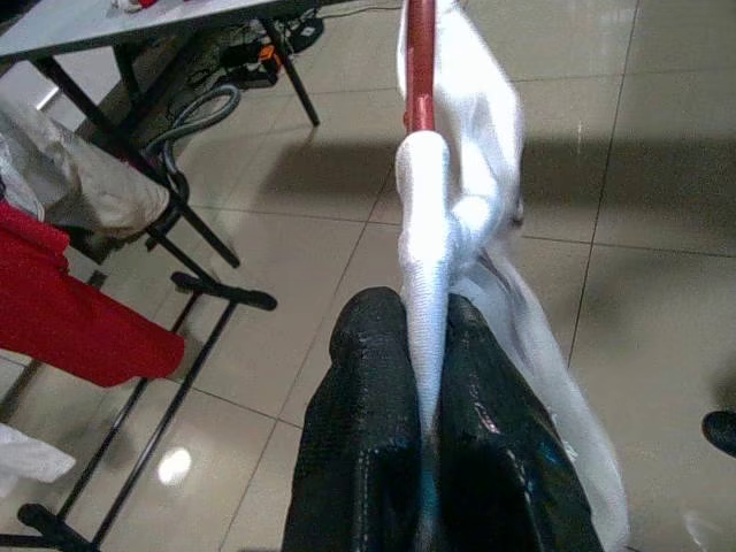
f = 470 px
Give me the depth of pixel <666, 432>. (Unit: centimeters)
77.5 cm
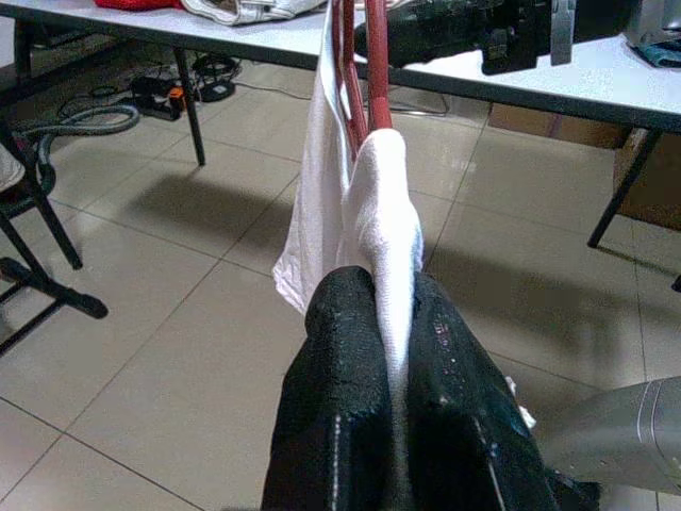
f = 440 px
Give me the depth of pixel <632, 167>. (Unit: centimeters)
111.2 cm
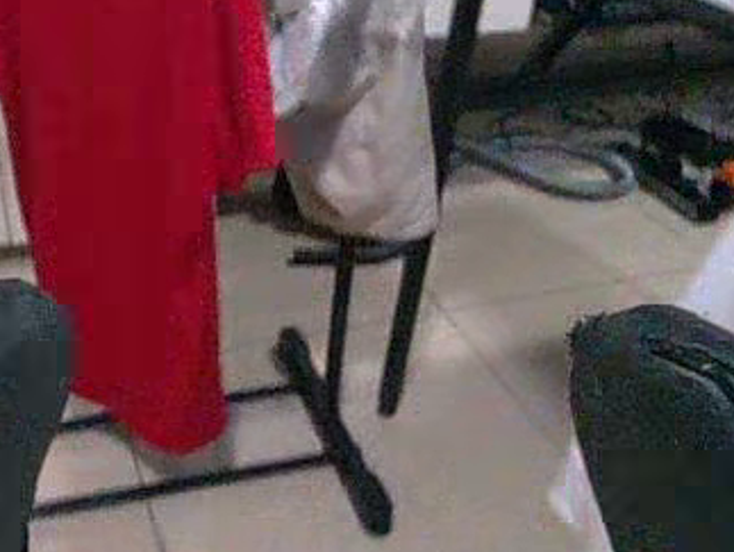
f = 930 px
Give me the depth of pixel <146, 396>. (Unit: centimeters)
99.3 cm
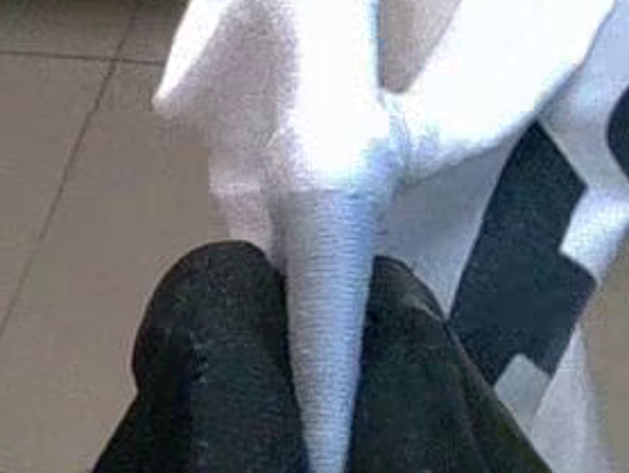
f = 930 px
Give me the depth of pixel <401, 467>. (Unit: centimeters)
6.2 cm
